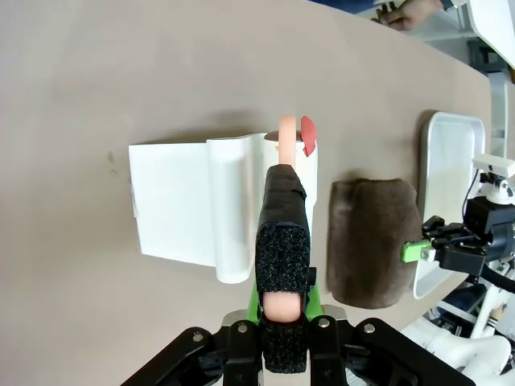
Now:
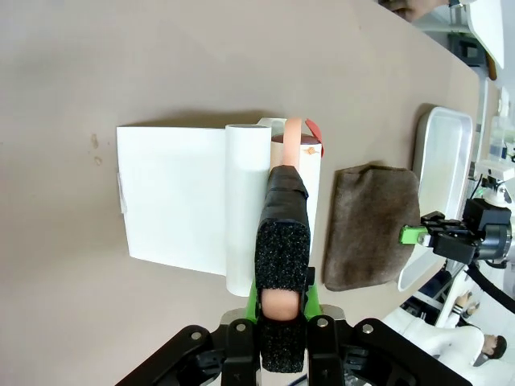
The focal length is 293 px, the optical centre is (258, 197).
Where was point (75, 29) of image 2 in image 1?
[90, 68]
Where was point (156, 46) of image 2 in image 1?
[157, 78]
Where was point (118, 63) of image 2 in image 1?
[127, 93]
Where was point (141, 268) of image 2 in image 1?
[151, 266]
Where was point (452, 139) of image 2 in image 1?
[464, 144]
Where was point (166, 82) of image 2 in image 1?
[167, 107]
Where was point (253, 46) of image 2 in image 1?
[241, 71]
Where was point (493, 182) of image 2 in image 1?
[495, 178]
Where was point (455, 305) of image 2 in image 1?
[490, 318]
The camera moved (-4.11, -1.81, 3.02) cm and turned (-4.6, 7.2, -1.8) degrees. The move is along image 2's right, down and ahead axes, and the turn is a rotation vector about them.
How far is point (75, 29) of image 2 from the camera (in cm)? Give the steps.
Same point in image 1: (90, 68)
Lens distortion: too large to triangulate
Estimated depth ≈ 14.8 cm
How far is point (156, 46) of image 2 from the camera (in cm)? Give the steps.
Same point in image 1: (157, 78)
Lens distortion: too large to triangulate
Estimated depth ≈ 18.6 cm
